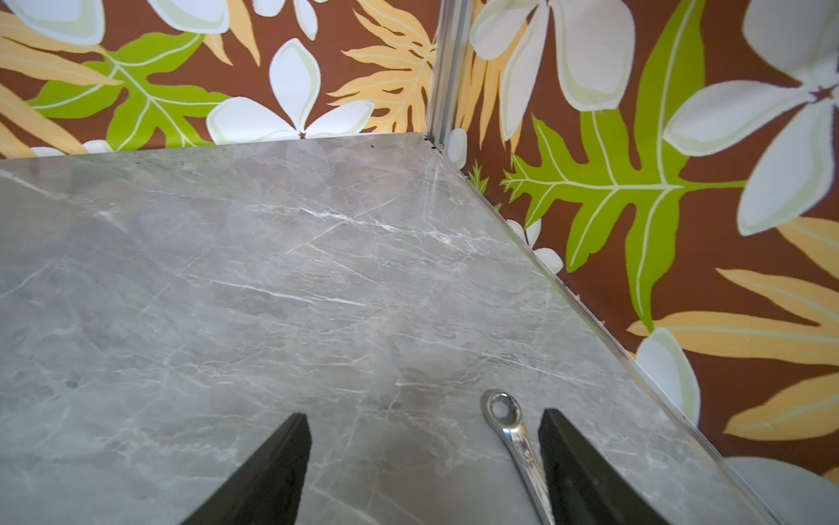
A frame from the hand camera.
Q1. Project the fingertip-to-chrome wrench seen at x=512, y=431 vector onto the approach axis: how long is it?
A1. 0.058m.

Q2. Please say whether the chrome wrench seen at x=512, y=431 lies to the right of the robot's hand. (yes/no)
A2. Yes.

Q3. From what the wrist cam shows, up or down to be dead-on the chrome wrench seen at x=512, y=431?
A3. Down.

